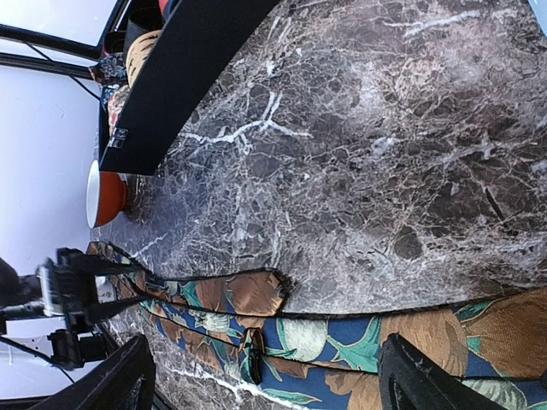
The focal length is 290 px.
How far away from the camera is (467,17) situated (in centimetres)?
10.9

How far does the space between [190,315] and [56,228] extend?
65.9cm

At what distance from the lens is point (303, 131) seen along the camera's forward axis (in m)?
0.192

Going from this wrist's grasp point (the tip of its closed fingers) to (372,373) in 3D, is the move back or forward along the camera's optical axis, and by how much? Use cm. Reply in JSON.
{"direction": "forward", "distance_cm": 4.6}

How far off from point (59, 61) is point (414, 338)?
1.028 metres

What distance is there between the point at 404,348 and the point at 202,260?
221 mm

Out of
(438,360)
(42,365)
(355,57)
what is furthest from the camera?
(42,365)

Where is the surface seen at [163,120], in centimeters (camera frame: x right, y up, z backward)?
(-11.2, 9.3, -29.9)

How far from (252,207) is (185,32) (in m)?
0.162

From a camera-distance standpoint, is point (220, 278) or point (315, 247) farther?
point (220, 278)

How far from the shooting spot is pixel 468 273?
0.113 metres

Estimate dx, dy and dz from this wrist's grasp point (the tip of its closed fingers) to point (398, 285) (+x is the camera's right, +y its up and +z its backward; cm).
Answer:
(6.9, 1.0, -4.5)

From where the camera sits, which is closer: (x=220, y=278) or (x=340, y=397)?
(x=340, y=397)

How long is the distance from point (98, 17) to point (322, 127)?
454 millimetres

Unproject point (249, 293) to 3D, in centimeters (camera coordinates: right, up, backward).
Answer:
(-1.2, -6.6, -21.2)

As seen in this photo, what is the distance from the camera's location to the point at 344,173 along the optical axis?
168 millimetres

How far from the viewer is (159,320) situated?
0.333 m

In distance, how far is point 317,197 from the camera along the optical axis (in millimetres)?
181

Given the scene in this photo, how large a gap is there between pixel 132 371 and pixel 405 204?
0.464 ft

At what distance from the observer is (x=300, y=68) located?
19.6cm

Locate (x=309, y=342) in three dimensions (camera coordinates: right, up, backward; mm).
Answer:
(28, -87, -171)

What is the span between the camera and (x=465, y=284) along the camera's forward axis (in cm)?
11.4

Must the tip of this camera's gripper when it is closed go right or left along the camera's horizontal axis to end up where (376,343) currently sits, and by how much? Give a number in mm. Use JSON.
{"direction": "right", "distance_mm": 60}

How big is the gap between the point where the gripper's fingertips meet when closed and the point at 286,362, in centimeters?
10.8

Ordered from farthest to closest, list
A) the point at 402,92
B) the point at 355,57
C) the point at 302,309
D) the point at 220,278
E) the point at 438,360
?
the point at 220,278, the point at 302,309, the point at 355,57, the point at 402,92, the point at 438,360

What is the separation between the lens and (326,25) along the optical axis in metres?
0.179

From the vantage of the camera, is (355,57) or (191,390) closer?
(355,57)
